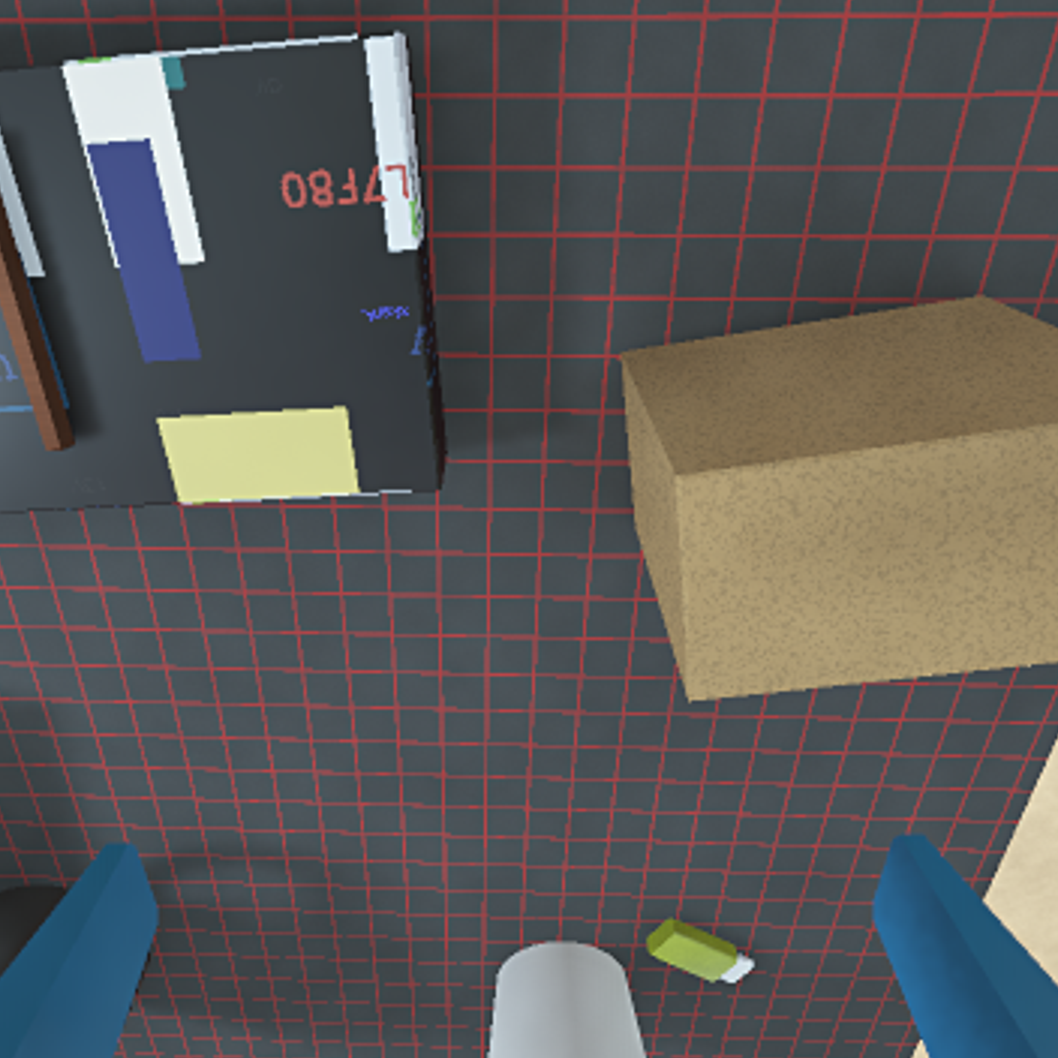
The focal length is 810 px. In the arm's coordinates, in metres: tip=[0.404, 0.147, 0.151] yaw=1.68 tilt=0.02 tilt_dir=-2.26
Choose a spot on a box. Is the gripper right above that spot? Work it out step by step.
Box: pixel (906, 497)
Going straight down, the gripper lands at: (504, 464)
Error right in the image ≈ 0.071 m
Error up in the image ≈ 0.026 m, after correcting for the viewing angle (in raw pixels, the point is below the landing spot)
Image right, in the arm's axes = (cos(yaw), sin(yaw)) = (cos(1.68), sin(1.68)) = (-0.109, 0.994)
Image up, in the arm's axes = (-sin(yaw), cos(yaw)) = (-0.994, -0.109)
Move = error right * image right + error up * image up = 0.071 * (-0.109, 0.994) + 0.026 * (-0.994, -0.109) = (-0.034, 0.068) m
Goal = tip + move = (0.404, 0.147) + (-0.034, 0.068) = (0.370, 0.215) m
Distance to move = sqrt((-0.034)^2 + 0.068^2) = 0.076 m
Lined up (within 0.02 m)? 0.076 >= 0.02, so no
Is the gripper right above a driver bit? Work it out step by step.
Driver bit: pixel (13, 293)
Going straight down, the gripper lands at: (504, 464)
Error right in the image ≈ -0.107 m
Error up in the image ≈ 0.059 m
Image right, in the arm's axes = (cos(yaw), sin(yaw)) = (cos(1.68), sin(1.68)) = (-0.109, 0.994)
Image up, in the arm's axes = (-sin(yaw), cos(yaw)) = (-0.994, -0.109)
Move = error right * image right + error up * image up = -0.107 * (-0.109, 0.994) + 0.059 * (-0.994, -0.109) = (-0.047, -0.113) m
Goal = tip + move = (0.404, 0.147) + (-0.047, -0.113) = (0.357, 0.034) m
Distance to move = sqrt((-0.047)^2 + (-0.113)^2) = 0.122 m
Lined up (within 0.02 m)? 0.122 >= 0.02, so no
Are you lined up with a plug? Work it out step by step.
Plug: pixel (698, 951)
Going straight down, the gripper lands at: (504, 464)
Error right in the image ≈ 0.071 m
Error up in the image ≈ -0.206 m
Image right, in the arm's axes = (cos(yaw), sin(yaw)) = (cos(1.68), sin(1.68)) = (-0.109, 0.994)
Image up, in the arm's axes = (-sin(yaw), cos(yaw)) = (-0.994, -0.109)
Move = error right * image right + error up * image up = 0.071 * (-0.109, 0.994) + (-0.206) * (-0.994, -0.109) = (0.197, 0.093) m
Goal = tip + move = (0.404, 0.147) + (0.197, 0.093) = (0.601, 0.240) m
Distance to move = sqrt(0.197^2 + 0.093^2) = 0.218 m
Lined up (within 0.02 m)? 0.218 >= 0.02, so no
